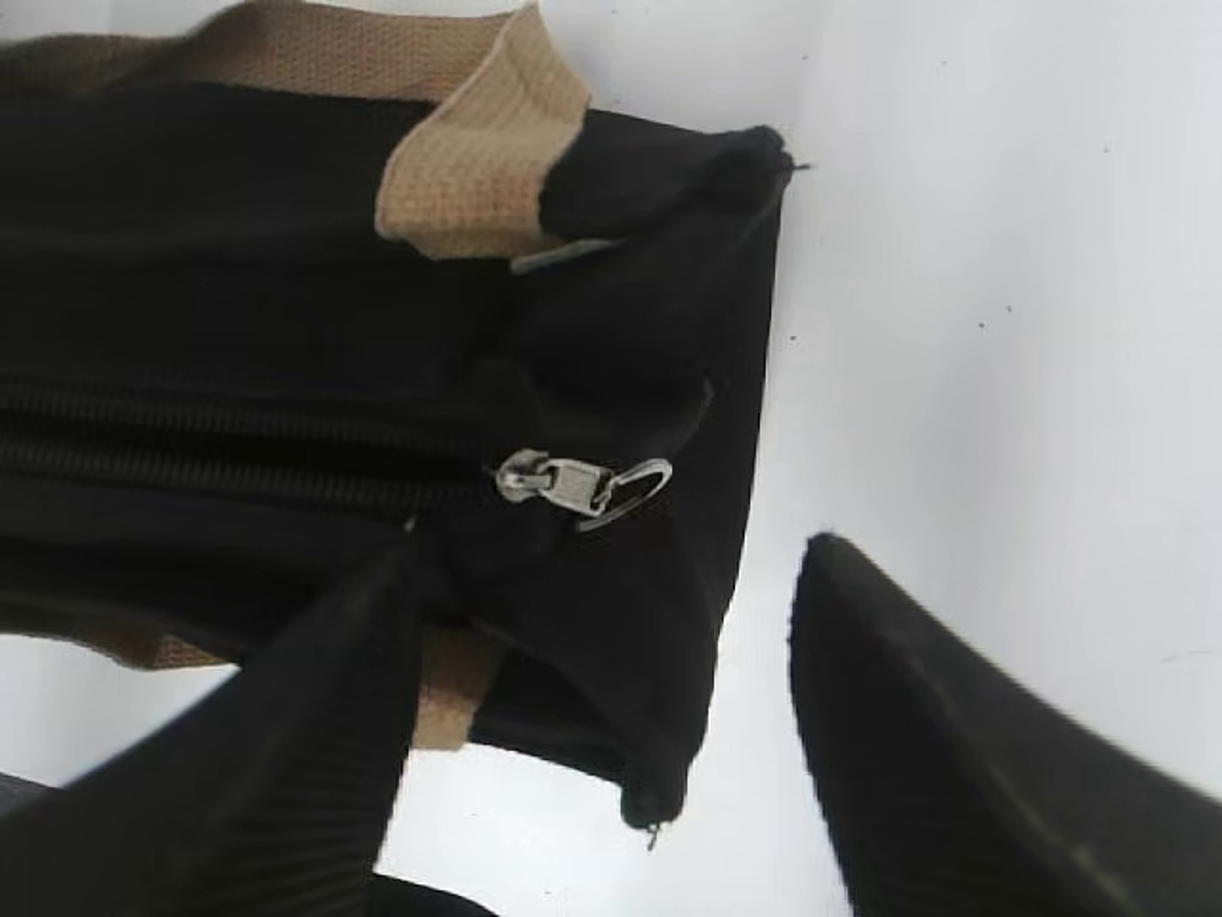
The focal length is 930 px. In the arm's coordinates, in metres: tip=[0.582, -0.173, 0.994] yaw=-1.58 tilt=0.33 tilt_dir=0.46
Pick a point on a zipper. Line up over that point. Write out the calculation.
Zipper: pixel (583, 482)
Where the gripper would land: (647, 515)
Offset right in the image ≈ -0.009 m
Offset up in the image ≈ 0.010 m
Image right, in the arm's axes = (cos(yaw), sin(yaw)) = (cos(-1.58), sin(-1.58)) = (-0.009, -1.000)
Image up, in the arm's axes = (-sin(yaw), cos(yaw)) = (1.000, -0.009)
Move = offset right × image right + offset up × image up = -0.009 × (-0.009, -1.000) + 0.010 × (1.000, -0.009) = (0.010, 0.009) m
Target = tip + move = (0.582, -0.173) + (0.010, 0.009) = (0.592, -0.164) m
Length of the move = √(0.010² + 0.009²) = 0.013 m
Lined up before moving (within 0.02 m)? 0.013 < 0.02, so yes
